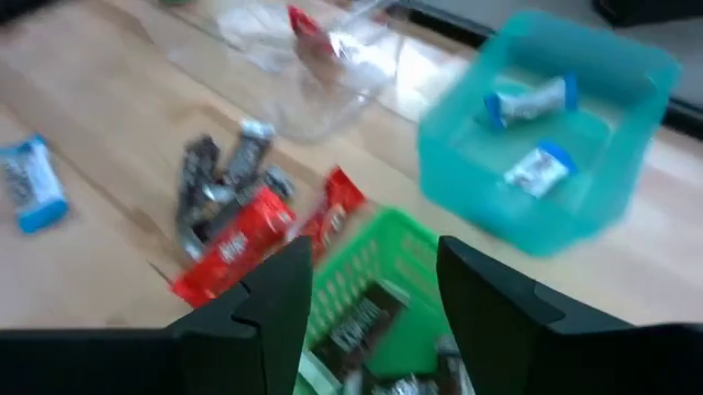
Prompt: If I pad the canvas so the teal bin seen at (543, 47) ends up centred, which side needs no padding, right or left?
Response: Left.

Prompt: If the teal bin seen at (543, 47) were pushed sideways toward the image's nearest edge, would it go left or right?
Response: Right.

